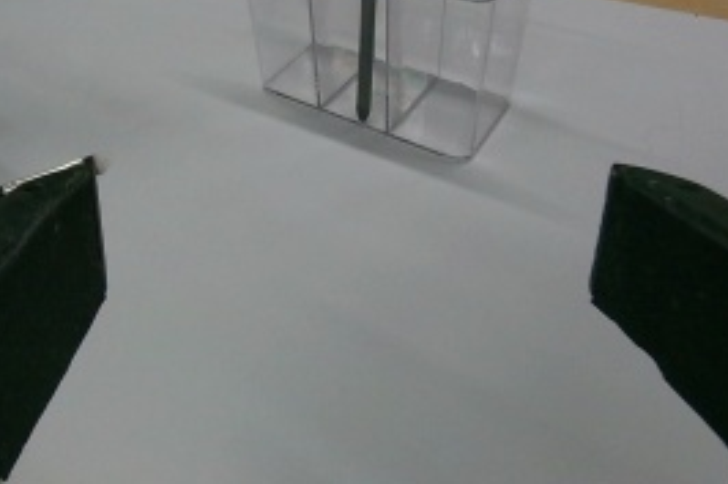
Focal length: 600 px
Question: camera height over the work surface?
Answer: Roughly 20.1 cm

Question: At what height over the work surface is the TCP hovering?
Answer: Roughly 11.8 cm

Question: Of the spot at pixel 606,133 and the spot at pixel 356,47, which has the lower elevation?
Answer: The spot at pixel 606,133

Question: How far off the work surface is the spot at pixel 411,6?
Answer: Roughly 7.7 cm

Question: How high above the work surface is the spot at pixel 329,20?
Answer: Roughly 6.0 cm

